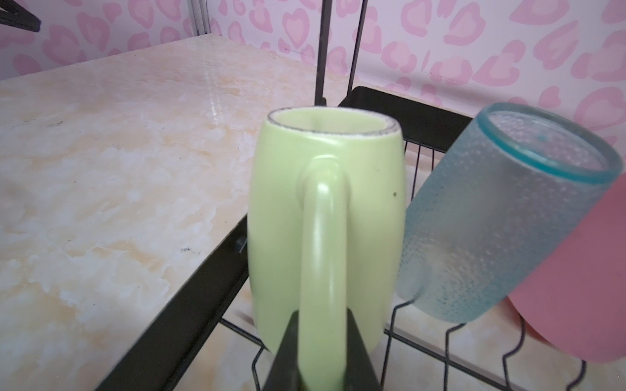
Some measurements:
The spot at pixel x=159, y=280 appears at a camera distance of 18.6 centimeters.
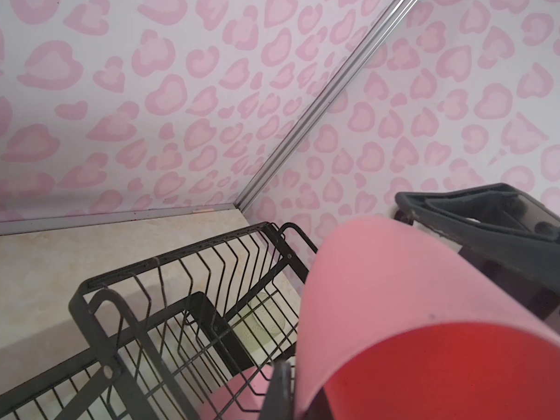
The spot at pixel x=140, y=63 appears at a camera distance of 43.8 centimeters.
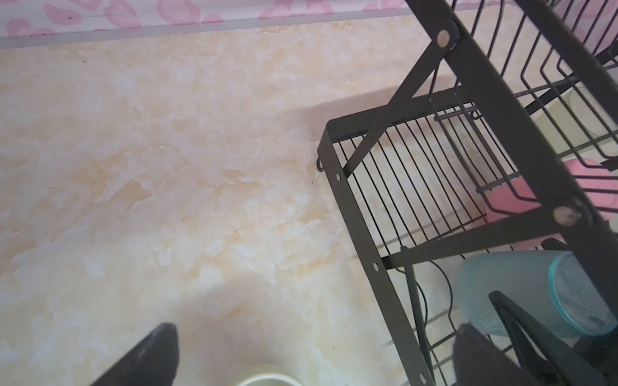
The spot at pixel x=4, y=225 appears at a camera distance of 29.9 centimeters.
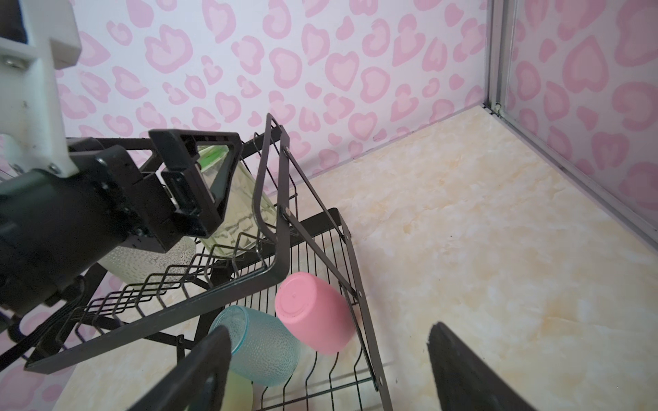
The spot at pixel x=536, y=214 appears at a camera distance of 33.6 centimeters.
